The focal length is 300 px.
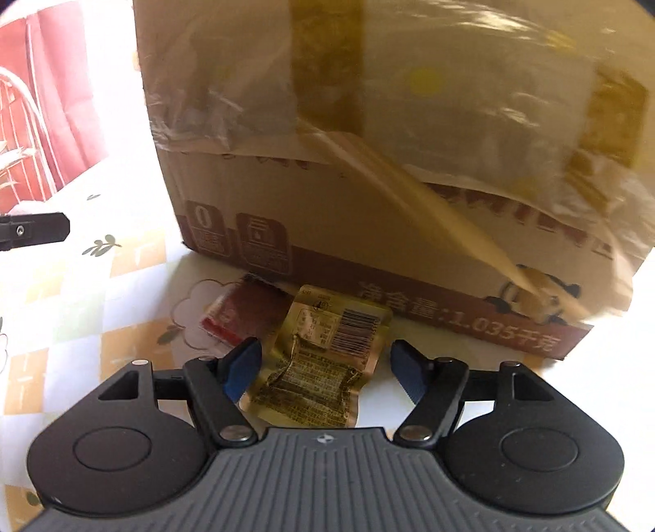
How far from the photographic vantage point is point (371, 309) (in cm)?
15.9

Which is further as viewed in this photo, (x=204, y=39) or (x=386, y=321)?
(x=386, y=321)

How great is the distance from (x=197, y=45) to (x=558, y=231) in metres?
0.18

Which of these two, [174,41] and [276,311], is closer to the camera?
[174,41]

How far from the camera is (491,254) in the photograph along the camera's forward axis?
124 millimetres

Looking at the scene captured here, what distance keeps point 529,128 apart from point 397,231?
0.245 feet

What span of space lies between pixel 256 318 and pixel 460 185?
132 mm

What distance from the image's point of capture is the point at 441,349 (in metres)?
0.17

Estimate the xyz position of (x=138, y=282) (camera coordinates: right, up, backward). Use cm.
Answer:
(-14.1, -0.8, -19.9)

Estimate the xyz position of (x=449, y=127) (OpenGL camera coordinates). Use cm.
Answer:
(4.4, 5.1, -9.4)

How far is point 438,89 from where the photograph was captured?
0.283 ft

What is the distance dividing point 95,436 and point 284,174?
128mm

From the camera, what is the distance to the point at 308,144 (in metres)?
0.12

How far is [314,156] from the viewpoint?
12.4 centimetres

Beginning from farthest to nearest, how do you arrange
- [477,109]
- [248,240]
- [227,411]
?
[248,240], [477,109], [227,411]

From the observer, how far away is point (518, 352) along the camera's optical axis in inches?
6.31

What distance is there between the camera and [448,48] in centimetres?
7.5

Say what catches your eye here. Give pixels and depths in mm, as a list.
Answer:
- flowered tablecloth (135, 262): 214 mm
- gold foil pouch (323, 360): 147 mm
- taped cardboard box (368, 172): 120 mm
- dark red packet (245, 310): 183 mm
